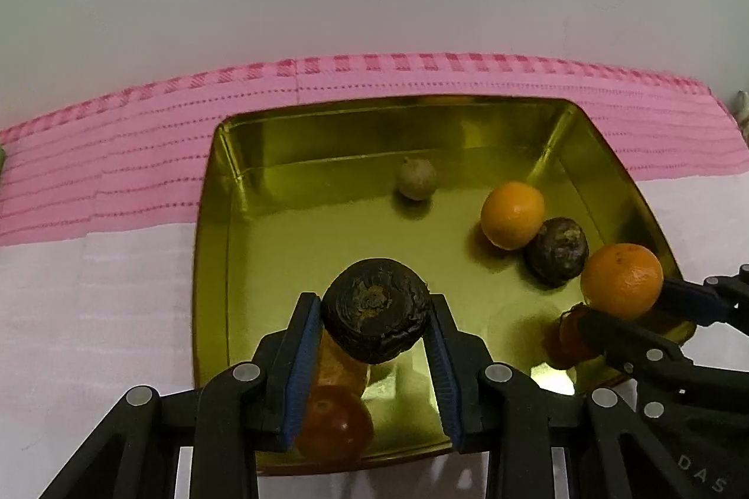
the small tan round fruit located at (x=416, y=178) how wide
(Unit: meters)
0.023 meters
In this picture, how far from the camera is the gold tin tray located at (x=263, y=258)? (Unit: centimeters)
19.3 centimeters
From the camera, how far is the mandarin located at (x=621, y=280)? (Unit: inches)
4.9 inches
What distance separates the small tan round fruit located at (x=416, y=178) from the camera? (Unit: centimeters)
20.3 centimeters
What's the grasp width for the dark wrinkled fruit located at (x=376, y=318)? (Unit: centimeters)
3.3 centimeters
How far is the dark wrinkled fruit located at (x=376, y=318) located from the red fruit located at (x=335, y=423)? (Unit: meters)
0.038 meters
